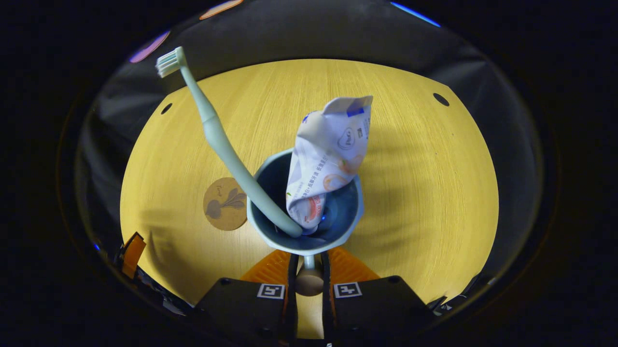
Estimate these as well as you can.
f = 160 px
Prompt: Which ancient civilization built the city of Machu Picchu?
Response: The Inca

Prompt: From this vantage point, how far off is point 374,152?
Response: Around 19.1 cm.

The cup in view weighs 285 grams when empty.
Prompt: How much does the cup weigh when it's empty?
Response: The empty cup weighs 285 grams.

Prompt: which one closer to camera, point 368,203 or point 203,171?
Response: Point 368,203.

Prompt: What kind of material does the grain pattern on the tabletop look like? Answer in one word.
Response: Wood

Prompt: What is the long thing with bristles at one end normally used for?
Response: It is normally used for brushing teeth.

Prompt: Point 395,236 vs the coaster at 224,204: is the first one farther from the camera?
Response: No.

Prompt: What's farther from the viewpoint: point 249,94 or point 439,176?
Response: Point 249,94.

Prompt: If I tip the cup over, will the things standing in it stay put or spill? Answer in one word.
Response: Spill

